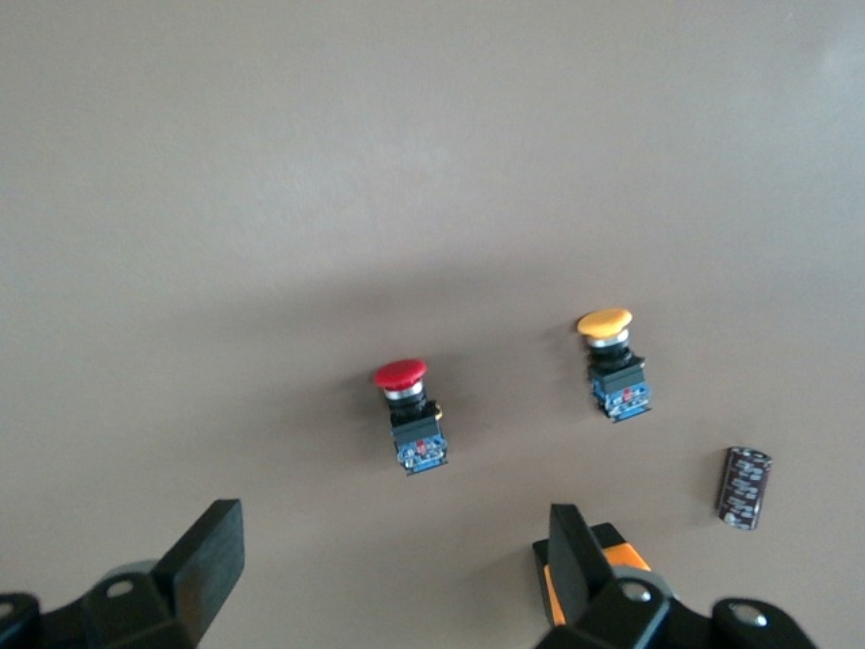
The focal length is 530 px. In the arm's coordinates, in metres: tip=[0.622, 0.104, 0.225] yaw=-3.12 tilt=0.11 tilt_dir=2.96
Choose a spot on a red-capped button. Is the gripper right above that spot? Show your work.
Red-capped button: at (400, 375)
Going straight down, the gripper lands at: (385, 365)
Gap right in the image ≈ 0.011 m
Gap up in the image ≈ -0.004 m
Image right, in the arm's axes = (cos(yaw), sin(yaw)) = (cos(-3.12), sin(-3.12)) = (-1.000, -0.022)
Image up, in the arm's axes = (-sin(yaw), cos(yaw)) = (0.022, -1.000)
Move = gap right · image right + gap up · image up = 0.011 · (-1.000, -0.022) + (-0.004) · (0.022, -1.000) = (-0.011, 0.004) m
Goal = tip + move = (0.622, 0.104) + (-0.011, 0.004) = (0.611, 0.108) m
Length of the move = √((-0.011)² + 0.004²) = 0.012 m
Lined up (within 0.02 m)? 0.012 < 0.02, so yes
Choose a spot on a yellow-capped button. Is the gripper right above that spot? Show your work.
Yellow-capped button: at (602, 325)
Going straight down, the gripper lands at: (385, 365)
Gap right in the image ≈ 0.159 m
Gap up in the image ≈ 0.029 m
Image right, in the arm's axes = (cos(yaw), sin(yaw)) = (cos(-3.12), sin(-3.12)) = (-1.000, -0.022)
Image up, in the arm's axes = (-sin(yaw), cos(yaw)) = (0.022, -1.000)
Move = gap right · image right + gap up · image up = 0.159 · (-1.000, -0.022) + 0.029 · (0.022, -1.000) = (-0.158, -0.032) m
Goal = tip + move = (0.622, 0.104) + (-0.158, -0.032) = (0.464, 0.072) m
Length of the move = √((-0.158)² + (-0.032)²) = 0.161 m
Lined up (within 0.02 m)? 0.161 ≥ 0.02, so no
